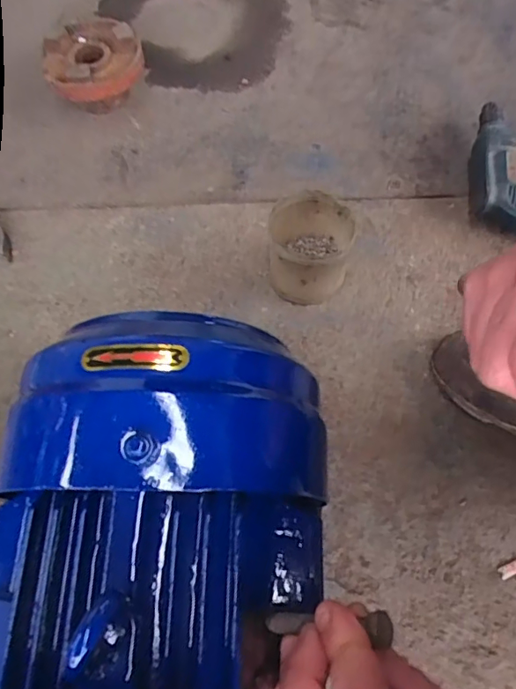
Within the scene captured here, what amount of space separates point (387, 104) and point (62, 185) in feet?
1.766

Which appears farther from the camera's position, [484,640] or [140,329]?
[484,640]

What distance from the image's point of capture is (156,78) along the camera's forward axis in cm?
89.4

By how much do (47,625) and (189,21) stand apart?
1.027 metres

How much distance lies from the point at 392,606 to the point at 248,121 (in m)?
0.720

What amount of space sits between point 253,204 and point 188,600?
614mm

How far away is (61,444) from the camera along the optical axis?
26.7 centimetres

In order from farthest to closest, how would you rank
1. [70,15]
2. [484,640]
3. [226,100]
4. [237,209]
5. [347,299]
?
[70,15] > [226,100] > [237,209] > [347,299] > [484,640]

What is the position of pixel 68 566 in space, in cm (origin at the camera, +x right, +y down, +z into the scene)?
(-9.4, 11.0, 25.5)

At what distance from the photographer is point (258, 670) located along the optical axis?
0.815ft

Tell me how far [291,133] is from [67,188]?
36.1 centimetres

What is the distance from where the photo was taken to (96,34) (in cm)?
83.0

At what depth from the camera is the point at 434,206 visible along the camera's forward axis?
2.499 ft

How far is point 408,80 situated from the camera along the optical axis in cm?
85.9

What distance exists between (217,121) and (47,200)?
302 mm

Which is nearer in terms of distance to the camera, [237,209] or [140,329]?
[140,329]

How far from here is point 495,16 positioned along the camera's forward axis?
948 millimetres

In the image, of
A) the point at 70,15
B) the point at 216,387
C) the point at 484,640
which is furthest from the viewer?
the point at 70,15

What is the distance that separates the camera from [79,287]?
71.7 centimetres

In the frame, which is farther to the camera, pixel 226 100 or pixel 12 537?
pixel 226 100

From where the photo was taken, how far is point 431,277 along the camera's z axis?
702 mm

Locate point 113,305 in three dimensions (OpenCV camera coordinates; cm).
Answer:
(-19.9, -5.4, 70.7)

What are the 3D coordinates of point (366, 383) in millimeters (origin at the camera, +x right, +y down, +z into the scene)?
(135, 49, 640)
